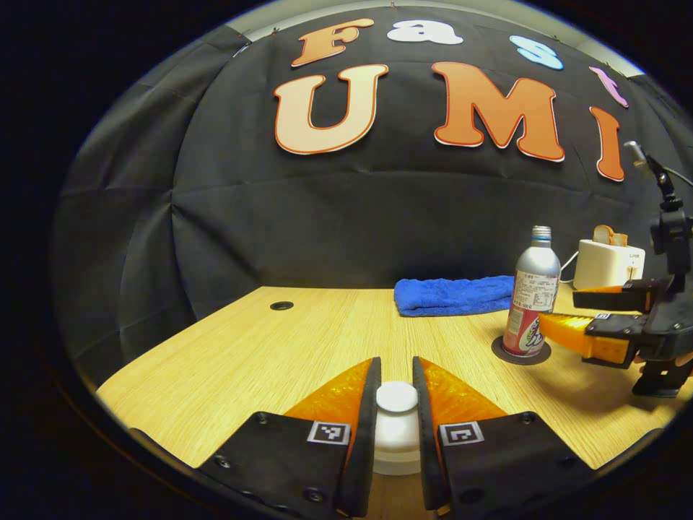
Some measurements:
Q1. Length of the straight line joining the spot at pixel (214, 317) and the spot at pixel (215, 159)? Answer in cm.
A1. 49.2 centimeters.

Q2. Is the separation between the spot at pixel (367, 159) and the camera under 100 centimeters?
A2. Yep.

Q3. What depth does the camera see the spot at pixel (215, 159) at? Answer in cm.
A3. 54.6 centimeters.

Q4. How far off is the spot at pixel (346, 294) from whoever took this picture? Answer in cm.
A4. 60.1 centimeters.

Q5. Depth reading at the spot at pixel (253, 306)? Answer in cm.
A5. 54.1 centimeters.

